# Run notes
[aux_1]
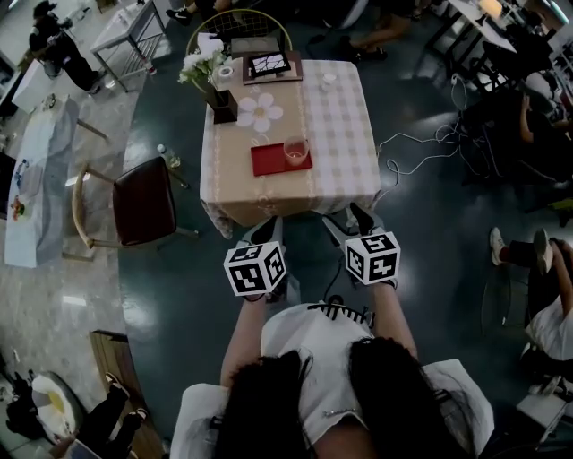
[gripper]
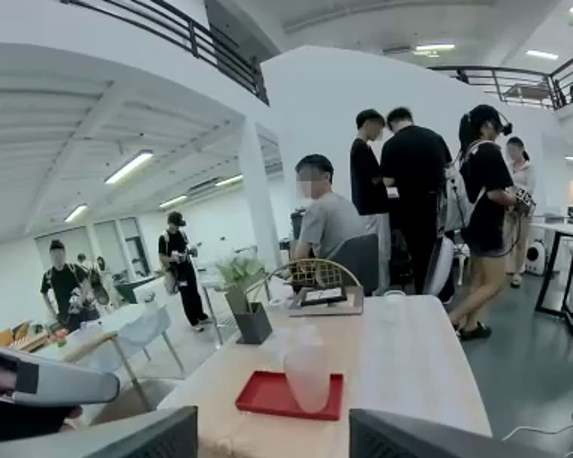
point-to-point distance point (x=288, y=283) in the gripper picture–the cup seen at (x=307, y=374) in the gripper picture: 0.832 m.
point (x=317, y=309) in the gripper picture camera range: 0.672 m.
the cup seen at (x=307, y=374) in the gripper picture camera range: 0.302 m.
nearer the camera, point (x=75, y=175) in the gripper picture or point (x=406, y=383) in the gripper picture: Point (x=406, y=383) in the gripper picture.
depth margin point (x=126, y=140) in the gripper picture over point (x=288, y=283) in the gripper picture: 1.509 m.
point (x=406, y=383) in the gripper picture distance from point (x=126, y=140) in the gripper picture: 3.603 m.
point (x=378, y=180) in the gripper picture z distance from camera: 2.067 m.
